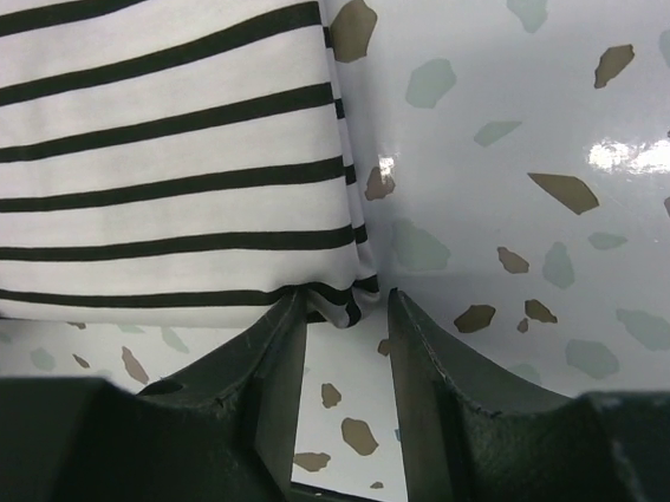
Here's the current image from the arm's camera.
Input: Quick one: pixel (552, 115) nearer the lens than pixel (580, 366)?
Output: Yes
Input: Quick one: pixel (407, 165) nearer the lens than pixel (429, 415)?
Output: No
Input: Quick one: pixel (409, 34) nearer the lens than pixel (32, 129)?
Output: Yes
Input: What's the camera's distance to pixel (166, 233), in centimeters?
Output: Looks like 15.5 cm.
